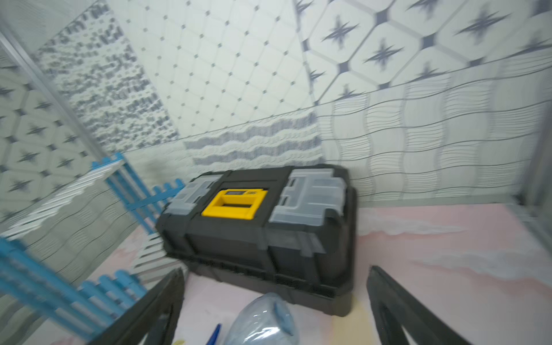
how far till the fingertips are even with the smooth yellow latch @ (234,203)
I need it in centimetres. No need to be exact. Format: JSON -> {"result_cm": 25}
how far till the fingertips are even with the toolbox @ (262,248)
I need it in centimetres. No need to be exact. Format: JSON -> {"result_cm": 13}
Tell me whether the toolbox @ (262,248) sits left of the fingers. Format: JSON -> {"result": true}
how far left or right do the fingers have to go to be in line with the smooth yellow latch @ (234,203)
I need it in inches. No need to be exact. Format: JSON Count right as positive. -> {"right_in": -3}
